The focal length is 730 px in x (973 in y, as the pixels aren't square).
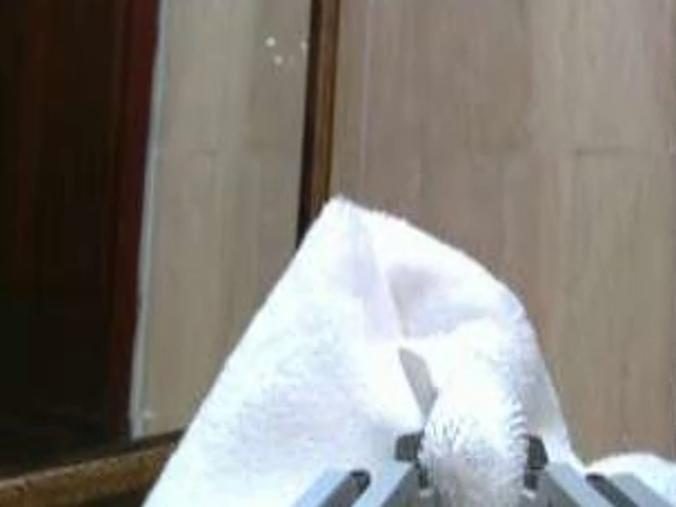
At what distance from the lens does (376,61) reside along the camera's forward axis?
2.956 ft

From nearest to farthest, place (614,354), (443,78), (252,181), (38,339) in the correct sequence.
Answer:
1. (614,354)
2. (443,78)
3. (252,181)
4. (38,339)

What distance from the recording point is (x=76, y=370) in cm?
113.0

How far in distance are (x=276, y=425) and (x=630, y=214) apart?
1.945ft

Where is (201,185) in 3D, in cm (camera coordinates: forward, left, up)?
(102.4, 18.3, 7.1)

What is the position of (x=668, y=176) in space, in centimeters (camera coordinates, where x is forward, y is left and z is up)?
(70.5, -33.6, 5.9)

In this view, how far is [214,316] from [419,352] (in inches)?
31.03

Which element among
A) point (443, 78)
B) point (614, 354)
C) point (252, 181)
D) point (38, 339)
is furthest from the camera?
point (38, 339)

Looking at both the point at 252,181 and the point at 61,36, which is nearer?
the point at 252,181

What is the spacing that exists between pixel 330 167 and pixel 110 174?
1.708 feet

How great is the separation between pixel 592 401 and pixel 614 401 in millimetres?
23

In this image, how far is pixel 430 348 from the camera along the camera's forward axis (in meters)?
0.234

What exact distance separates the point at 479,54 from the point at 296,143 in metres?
0.255

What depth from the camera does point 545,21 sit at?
0.788 meters

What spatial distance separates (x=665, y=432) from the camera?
2.258ft

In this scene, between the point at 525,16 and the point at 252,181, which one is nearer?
the point at 525,16

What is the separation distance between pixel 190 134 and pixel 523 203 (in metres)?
0.488

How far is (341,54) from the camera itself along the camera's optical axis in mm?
897

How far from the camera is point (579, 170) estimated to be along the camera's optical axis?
75.6 centimetres

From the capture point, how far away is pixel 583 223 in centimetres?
74.9

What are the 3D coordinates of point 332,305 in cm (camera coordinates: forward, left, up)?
(24.5, 0.1, -1.3)

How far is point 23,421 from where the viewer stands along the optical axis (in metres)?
1.265
